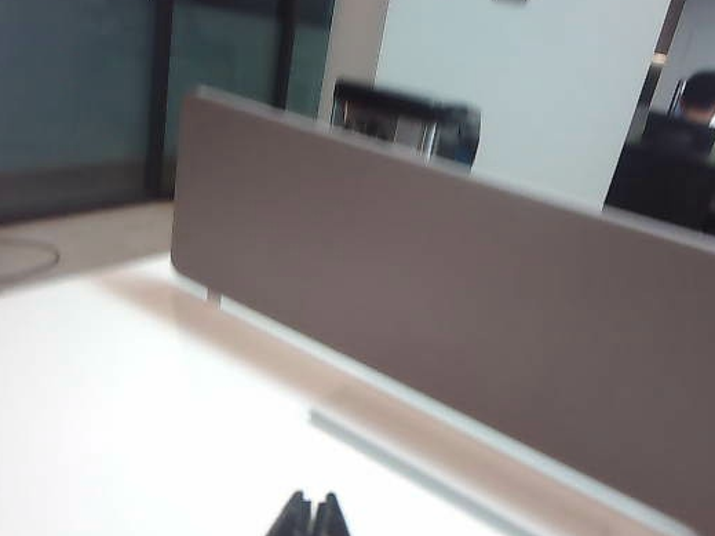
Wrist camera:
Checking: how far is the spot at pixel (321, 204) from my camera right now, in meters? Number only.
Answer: 0.872
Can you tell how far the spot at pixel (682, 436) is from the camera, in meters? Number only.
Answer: 0.677
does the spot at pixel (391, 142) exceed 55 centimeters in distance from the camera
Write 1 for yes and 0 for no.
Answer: 1
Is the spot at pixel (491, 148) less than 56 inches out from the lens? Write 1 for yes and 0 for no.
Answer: 0
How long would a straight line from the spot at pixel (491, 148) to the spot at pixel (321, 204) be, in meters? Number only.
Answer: 1.643
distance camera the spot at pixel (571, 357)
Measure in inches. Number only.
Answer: 28.6
